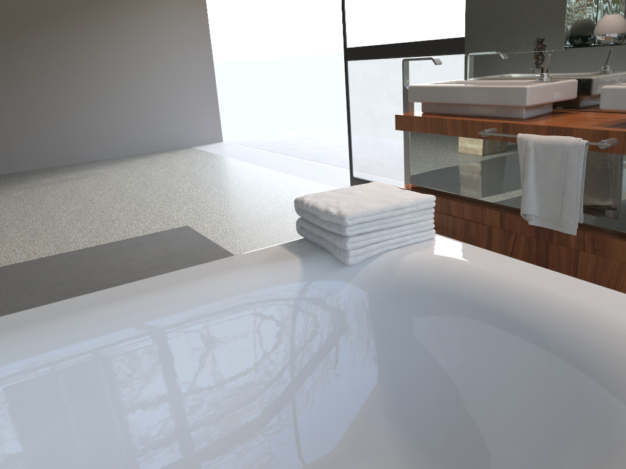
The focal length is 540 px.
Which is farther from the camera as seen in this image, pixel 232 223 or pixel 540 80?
pixel 232 223

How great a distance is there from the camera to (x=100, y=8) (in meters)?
6.40

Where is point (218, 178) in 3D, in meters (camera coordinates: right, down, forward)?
(-0.90, -0.49, 5.17)

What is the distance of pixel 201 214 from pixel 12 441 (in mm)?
2902

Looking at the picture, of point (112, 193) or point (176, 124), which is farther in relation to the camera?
point (176, 124)

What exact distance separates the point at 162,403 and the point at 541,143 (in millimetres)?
1663

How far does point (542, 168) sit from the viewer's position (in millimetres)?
2115

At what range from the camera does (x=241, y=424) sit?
133 centimetres

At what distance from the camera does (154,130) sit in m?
7.05

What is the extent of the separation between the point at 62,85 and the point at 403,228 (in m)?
6.06

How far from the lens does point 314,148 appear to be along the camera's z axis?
6445 mm

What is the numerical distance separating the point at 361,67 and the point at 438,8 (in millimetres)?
1334

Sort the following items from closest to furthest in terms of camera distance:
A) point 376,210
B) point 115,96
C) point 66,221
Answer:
point 376,210 → point 66,221 → point 115,96

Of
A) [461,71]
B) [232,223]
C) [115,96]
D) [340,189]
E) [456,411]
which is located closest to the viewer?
[456,411]

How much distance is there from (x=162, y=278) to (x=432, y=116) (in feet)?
5.77

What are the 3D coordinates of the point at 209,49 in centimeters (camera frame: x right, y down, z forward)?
(-137, -239, 719)

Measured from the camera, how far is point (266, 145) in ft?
22.8

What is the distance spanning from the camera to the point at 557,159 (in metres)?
2.05

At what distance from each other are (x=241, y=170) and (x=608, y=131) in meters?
3.93

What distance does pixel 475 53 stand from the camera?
295 cm

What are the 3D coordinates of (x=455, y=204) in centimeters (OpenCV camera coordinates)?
(70, -12, 268)

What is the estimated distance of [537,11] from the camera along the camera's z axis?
2.57 m
